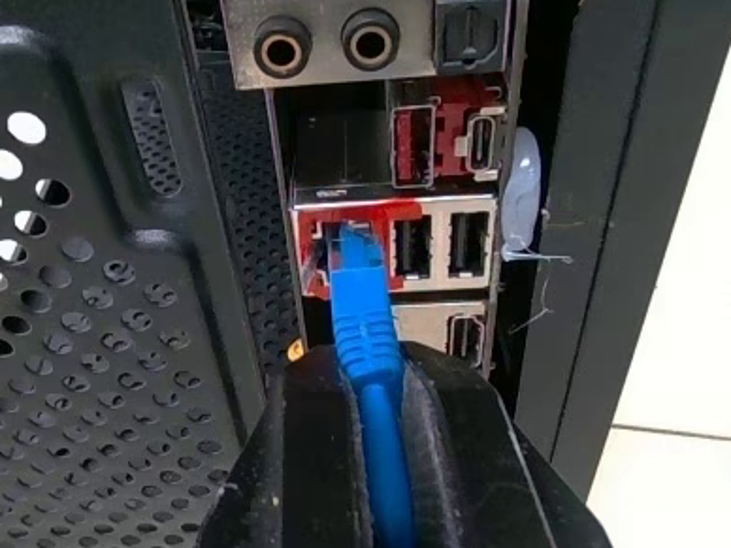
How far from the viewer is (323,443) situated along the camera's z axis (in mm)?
69

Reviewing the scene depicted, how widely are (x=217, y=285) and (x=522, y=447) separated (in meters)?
0.066

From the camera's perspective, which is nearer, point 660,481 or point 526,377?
point 526,377

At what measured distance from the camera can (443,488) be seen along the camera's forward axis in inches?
2.60

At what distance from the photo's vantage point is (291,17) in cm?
9.9

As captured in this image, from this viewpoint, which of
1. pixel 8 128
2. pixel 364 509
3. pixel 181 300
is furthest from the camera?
pixel 181 300

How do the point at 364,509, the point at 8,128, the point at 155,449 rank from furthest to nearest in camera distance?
1. the point at 155,449
2. the point at 8,128
3. the point at 364,509

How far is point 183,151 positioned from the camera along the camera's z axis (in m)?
0.105

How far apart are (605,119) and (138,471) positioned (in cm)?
11.5

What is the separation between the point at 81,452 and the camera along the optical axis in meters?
0.150

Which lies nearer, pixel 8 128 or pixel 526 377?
pixel 8 128

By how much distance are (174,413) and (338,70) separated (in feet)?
0.247

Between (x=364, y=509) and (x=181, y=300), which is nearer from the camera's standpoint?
(x=364, y=509)

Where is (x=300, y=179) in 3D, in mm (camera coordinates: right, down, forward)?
(-10, -15, 119)

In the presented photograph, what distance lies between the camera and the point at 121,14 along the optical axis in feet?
0.299

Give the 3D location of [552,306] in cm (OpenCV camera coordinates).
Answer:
(3.1, 0.5, 12.8)

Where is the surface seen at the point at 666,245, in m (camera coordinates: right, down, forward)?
(0.046, -0.004, 0.120)

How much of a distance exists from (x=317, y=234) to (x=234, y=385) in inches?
1.45

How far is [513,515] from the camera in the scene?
64mm

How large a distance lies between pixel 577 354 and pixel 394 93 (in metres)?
0.058

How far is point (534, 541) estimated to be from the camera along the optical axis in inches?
2.47

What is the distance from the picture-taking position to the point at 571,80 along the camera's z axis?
4.01 inches

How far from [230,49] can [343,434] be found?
0.057 meters
